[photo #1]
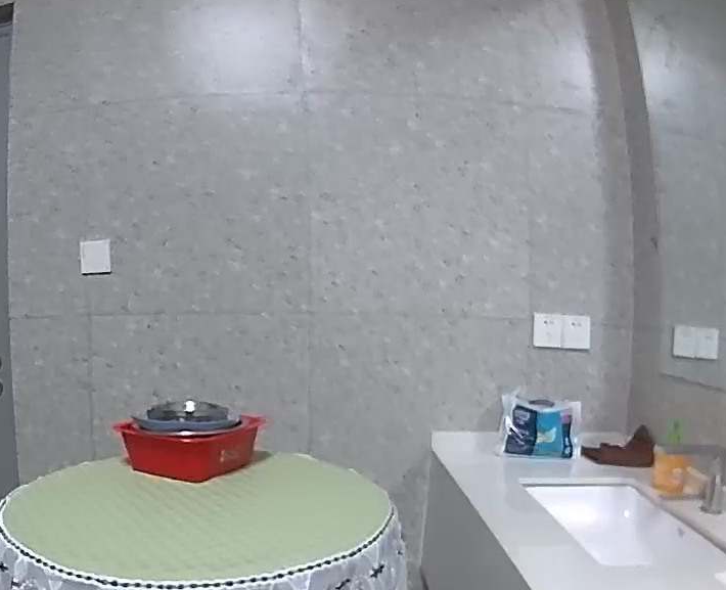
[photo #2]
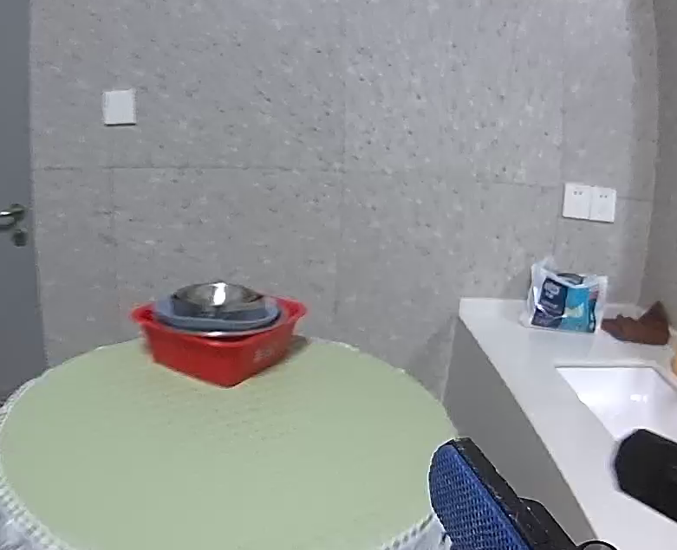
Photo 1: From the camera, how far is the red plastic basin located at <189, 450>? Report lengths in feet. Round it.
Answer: 3 ft
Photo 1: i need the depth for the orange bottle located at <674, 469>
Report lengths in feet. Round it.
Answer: 4 ft
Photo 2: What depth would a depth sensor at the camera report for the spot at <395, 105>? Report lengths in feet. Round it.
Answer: 5 ft
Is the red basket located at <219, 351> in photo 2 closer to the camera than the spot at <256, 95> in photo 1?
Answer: yep
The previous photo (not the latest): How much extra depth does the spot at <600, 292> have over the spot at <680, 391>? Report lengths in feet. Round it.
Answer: 1 ft
